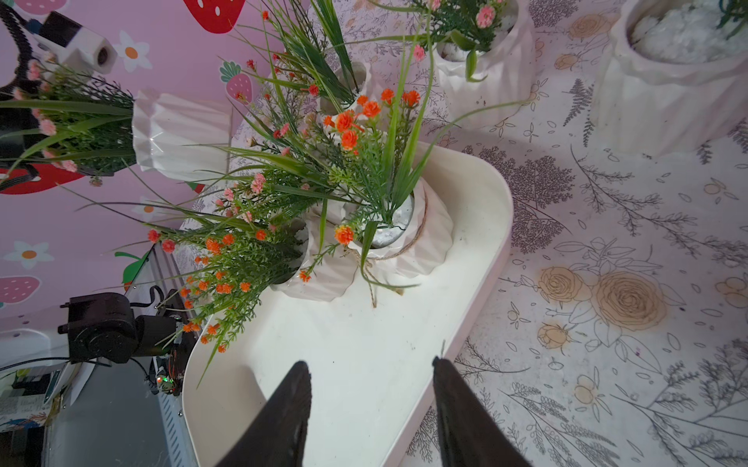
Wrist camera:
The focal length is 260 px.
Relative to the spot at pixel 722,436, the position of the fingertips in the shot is higher.
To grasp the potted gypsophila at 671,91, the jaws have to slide right.
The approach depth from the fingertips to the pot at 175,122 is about 194 mm.
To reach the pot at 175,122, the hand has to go left.
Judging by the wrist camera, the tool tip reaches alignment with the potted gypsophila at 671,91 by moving up.
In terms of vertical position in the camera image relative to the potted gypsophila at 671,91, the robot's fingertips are further down.
